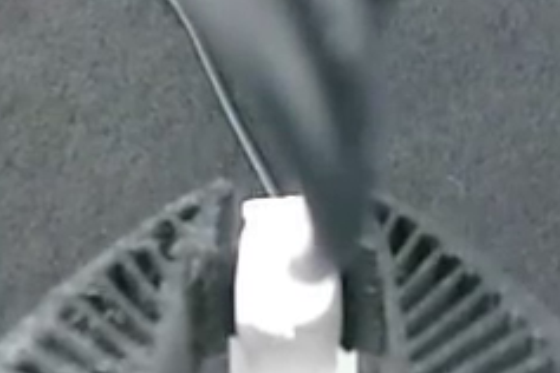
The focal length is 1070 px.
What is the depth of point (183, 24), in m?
0.273
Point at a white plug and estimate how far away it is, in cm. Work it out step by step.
Position in the image: (282, 343)
Opposite edges: (235, 304), (341, 304)
Size in pixels = 341 - 235 = 106 px
True size ≈ 1.2 cm
Depth = focal length * true size / size in pixels = 1070 * 1.2 / 106 = 12.1 cm
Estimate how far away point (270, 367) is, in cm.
12.1
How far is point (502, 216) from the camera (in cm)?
24.5
